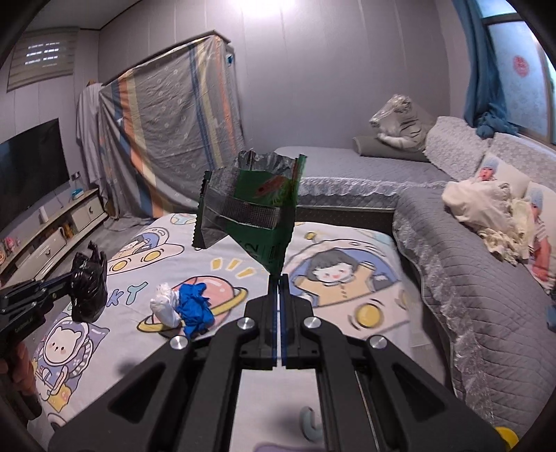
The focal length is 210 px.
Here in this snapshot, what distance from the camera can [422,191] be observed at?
3.273 feet

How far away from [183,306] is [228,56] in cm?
200.3

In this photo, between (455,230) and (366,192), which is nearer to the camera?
(455,230)

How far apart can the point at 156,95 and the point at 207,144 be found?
71.3 centimetres

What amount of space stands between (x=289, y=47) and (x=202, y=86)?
93.0cm

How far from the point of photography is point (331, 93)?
1705 mm

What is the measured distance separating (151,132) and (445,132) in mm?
2642

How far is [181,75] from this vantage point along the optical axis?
1307 mm

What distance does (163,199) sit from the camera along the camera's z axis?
74.27 inches

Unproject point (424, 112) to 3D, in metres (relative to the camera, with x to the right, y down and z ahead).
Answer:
(1.400, -1.087, 1.471)

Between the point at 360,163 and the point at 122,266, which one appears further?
the point at 360,163

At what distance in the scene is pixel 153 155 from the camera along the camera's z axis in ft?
5.57

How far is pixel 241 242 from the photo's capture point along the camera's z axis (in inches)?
4.50

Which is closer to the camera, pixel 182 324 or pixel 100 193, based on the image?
pixel 182 324

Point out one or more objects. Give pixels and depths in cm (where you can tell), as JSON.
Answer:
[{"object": "cream cloth", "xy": [487, 205]}, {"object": "striped sheet", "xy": [170, 139], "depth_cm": 161.1}, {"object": "green snack wrapper", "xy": [250, 205], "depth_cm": 10.7}, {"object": "blue glove", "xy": [195, 306], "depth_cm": 31.1}, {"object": "white wad", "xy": [165, 304], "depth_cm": 28.0}, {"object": "crumpled black bag", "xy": [89, 285]}]

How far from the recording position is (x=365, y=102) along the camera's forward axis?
168.7cm

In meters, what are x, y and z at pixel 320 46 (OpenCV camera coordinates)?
(0.401, -1.700, 1.458)

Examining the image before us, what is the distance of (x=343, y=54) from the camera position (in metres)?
1.47
